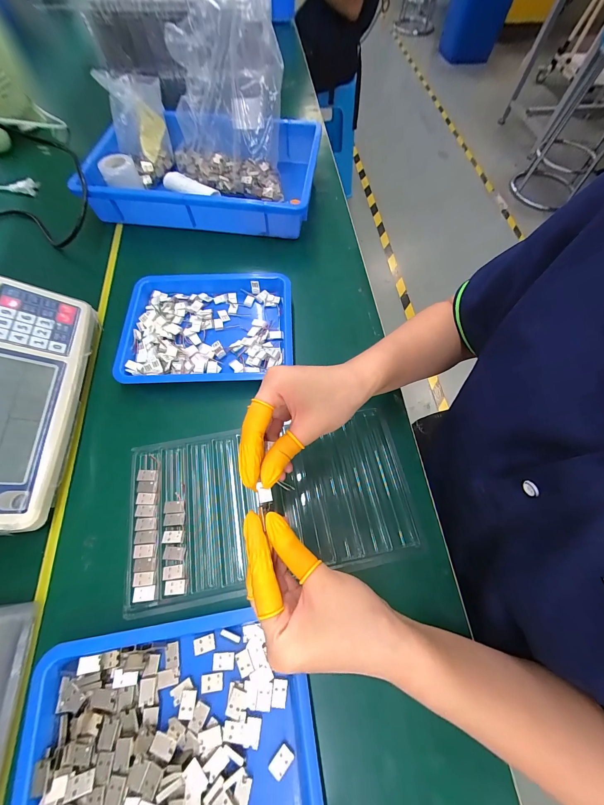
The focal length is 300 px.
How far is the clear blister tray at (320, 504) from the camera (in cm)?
32.3
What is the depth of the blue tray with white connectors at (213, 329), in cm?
40.1
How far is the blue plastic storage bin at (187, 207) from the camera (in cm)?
51.8
